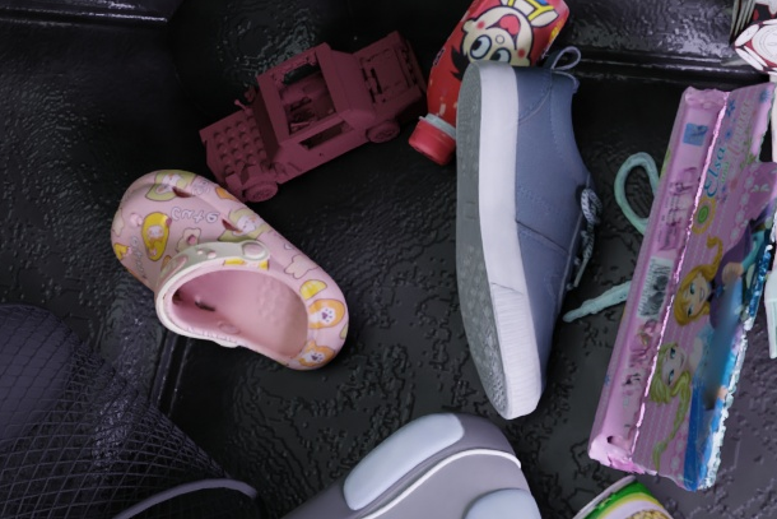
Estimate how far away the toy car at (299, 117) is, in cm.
82.5
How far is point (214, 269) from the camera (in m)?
0.75
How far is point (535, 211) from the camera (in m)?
0.71
